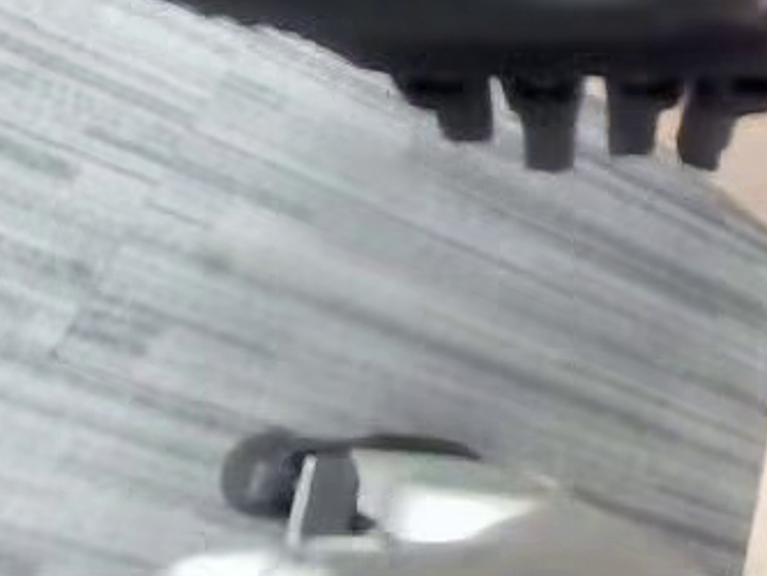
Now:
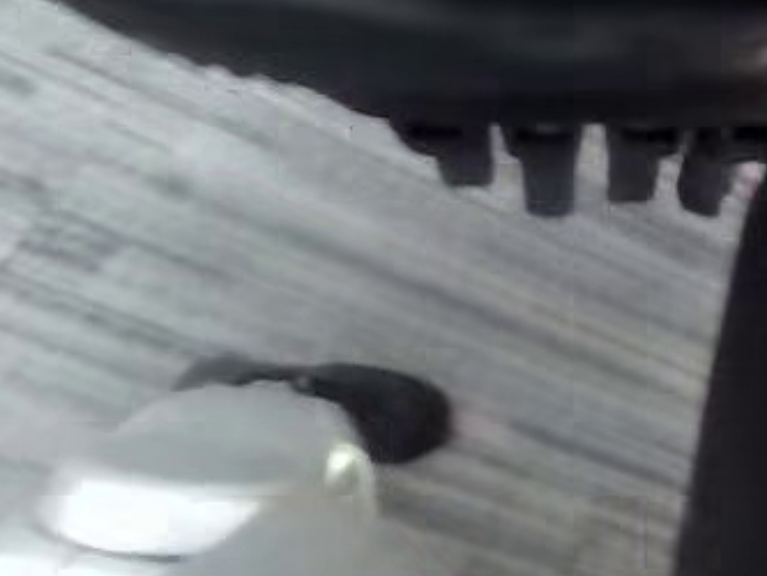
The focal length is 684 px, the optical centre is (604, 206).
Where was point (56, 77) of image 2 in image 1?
[96, 159]
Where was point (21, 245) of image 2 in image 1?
[70, 330]
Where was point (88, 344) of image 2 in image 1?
[138, 424]
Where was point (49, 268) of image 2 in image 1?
[98, 351]
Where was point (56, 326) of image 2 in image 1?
[106, 407]
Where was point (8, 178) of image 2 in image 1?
[54, 263]
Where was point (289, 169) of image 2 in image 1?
[325, 238]
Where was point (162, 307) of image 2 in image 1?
[208, 383]
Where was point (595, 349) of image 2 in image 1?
[622, 398]
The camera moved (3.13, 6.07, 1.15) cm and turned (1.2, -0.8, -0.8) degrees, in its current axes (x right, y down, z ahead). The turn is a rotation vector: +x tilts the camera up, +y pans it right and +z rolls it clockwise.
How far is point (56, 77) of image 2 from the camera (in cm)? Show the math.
Match in image 1: (96, 159)
Lens distortion: small
Corrected for the turn = (96, 159) rotated by (-1.2, 0.8, 0.8) degrees = (112, 167)
Parallax in y = 167 - 77 = 90 px
Pixels from centre = 167 - 206 = -39 px
Depth = (focal length · move down - pixels from centre · move ahead) / parallax = (684 · 6.07 - (-39) · 1.15) / 90 = (4151.88 - (-44.85)) / 90 = 4196.73 / 90 = 46.6 cm
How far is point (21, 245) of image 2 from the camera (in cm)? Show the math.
Match in image 1: (70, 330)
Lens distortion: small
Corrected for the turn = (70, 330) rotated by (-1.2, 0.8, 0.8) degrees = (81, 336)
Parallax in y = 336 - 245 = 91 px
Pixels from centre = 336 - 206 = 130 px
Depth = (focal length · move down - pixels from centre · move ahead) / parallax = (684 · 6.07 - 130 · 1.15) / 91 = (4151.88 - 149.5) / 91 = 4002.38 / 91 = 44.0 cm
